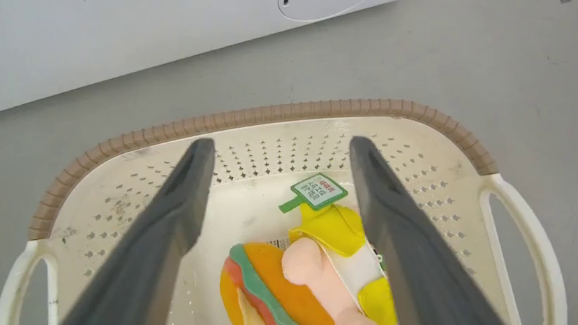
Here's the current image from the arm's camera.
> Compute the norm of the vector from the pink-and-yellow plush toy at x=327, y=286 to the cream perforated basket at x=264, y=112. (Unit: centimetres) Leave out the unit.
14.6
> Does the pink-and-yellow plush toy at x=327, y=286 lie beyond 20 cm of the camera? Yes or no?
yes
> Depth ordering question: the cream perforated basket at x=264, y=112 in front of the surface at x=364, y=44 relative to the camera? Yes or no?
yes
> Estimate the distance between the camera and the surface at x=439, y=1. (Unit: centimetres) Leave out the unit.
41.5
